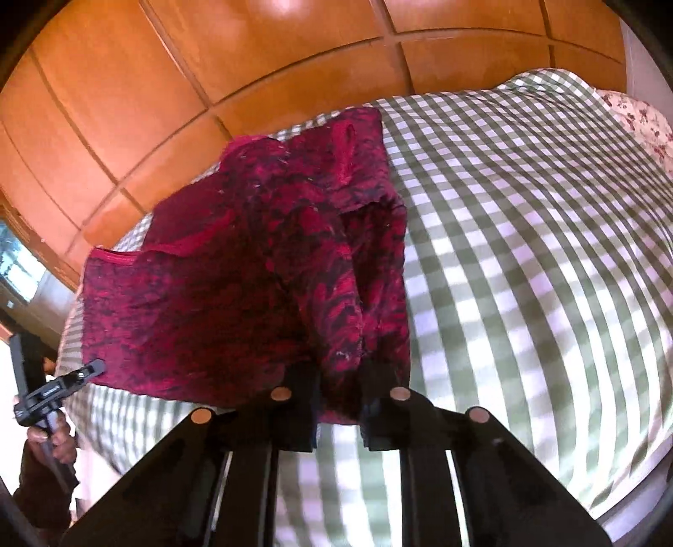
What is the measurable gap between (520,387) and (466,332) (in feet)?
0.155

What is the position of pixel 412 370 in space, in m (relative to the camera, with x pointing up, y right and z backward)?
(-0.046, 0.044, -0.143)

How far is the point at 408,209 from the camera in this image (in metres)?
0.214

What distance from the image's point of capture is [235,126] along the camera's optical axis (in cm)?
46.2

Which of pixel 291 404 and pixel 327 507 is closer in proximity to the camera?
pixel 291 404

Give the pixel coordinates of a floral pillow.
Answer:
(644, 122)

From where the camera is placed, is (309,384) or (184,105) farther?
(184,105)

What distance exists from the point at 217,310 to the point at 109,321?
6.08 inches

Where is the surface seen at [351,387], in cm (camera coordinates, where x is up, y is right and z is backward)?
(-4.0, 0.7, -10.4)

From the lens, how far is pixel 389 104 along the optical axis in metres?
0.357

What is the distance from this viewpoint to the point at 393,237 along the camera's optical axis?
0.603 ft

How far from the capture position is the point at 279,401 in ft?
0.257

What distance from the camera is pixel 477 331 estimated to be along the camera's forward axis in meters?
0.139

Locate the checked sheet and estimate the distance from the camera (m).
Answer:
(526, 253), 0.149 m

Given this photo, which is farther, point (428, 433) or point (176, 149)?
point (176, 149)

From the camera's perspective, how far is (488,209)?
182 millimetres

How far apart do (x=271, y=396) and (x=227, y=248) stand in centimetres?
19.9

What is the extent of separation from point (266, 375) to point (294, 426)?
4.16 inches

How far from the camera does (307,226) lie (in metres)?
0.118
